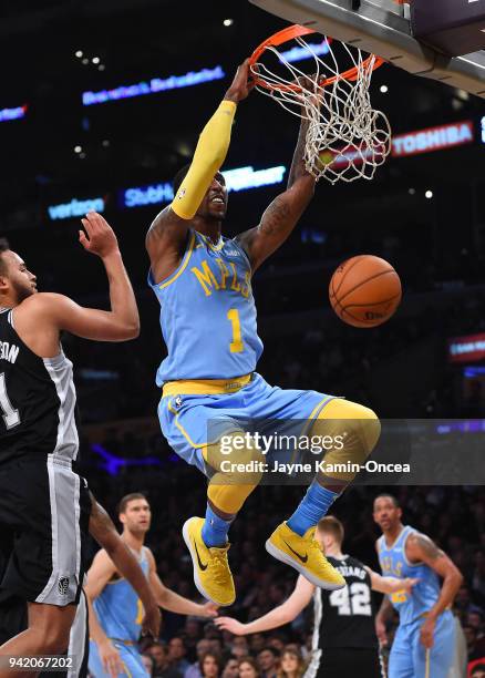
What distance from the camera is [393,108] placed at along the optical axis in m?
20.4

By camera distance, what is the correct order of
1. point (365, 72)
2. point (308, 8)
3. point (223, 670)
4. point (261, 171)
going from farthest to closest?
1. point (261, 171)
2. point (223, 670)
3. point (365, 72)
4. point (308, 8)

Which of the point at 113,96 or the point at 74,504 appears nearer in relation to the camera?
the point at 74,504

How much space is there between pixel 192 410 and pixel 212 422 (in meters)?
0.16

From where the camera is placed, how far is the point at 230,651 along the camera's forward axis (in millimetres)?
10141

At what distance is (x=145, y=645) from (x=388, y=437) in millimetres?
5862

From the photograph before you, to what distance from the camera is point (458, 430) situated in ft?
51.9

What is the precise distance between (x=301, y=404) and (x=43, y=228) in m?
16.9

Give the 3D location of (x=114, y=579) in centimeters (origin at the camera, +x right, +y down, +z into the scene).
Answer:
(-85, 160, 739)

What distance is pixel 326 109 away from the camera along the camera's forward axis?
566 centimetres

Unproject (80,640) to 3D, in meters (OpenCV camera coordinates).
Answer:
(-0.74, 1.38, 5.11)

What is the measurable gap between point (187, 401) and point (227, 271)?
2.02 ft

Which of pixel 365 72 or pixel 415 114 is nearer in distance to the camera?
pixel 365 72

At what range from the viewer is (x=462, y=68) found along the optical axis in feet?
16.5

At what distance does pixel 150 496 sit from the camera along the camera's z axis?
54.9ft

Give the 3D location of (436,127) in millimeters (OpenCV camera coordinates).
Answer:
(3303, -3585, 18953)

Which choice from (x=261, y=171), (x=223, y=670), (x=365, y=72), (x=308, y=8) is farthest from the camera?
(x=261, y=171)

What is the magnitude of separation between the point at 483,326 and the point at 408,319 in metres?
1.96

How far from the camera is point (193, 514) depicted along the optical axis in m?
16.1

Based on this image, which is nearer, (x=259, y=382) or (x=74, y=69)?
(x=259, y=382)

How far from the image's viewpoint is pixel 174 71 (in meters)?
20.7

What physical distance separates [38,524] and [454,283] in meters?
15.4

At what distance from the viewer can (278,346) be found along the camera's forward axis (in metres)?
20.6
